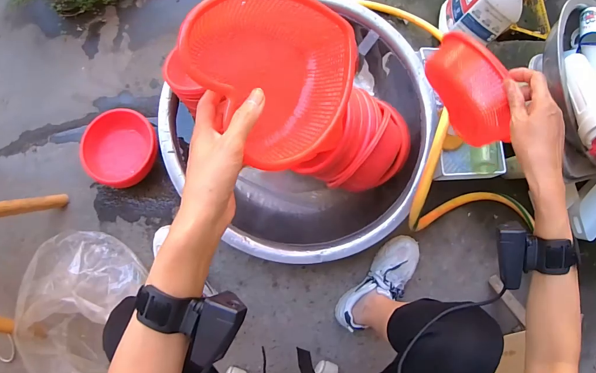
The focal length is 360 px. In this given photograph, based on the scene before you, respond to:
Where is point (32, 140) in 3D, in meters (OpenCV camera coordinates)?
(-0.705, -0.120, 0.763)

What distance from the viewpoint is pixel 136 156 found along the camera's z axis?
2.467 ft

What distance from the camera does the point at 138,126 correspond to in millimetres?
748

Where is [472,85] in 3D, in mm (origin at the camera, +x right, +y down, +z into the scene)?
(221, -125, 402)

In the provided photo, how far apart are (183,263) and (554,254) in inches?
13.81

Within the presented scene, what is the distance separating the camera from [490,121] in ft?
1.296

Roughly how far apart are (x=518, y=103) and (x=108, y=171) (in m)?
0.772

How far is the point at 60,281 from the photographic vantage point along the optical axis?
63.2 cm

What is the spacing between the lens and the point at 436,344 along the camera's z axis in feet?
1.246

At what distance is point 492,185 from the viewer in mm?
743

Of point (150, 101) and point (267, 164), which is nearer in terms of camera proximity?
point (267, 164)

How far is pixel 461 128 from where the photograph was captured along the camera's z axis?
1.513 feet

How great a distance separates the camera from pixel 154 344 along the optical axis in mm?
273

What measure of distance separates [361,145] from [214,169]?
1.126 ft

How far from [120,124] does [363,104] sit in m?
0.531

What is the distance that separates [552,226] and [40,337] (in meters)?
1.042

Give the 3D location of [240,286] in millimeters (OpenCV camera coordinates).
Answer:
(-129, 230, 796)

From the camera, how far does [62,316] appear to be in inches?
29.38

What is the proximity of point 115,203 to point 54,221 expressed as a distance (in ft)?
0.651
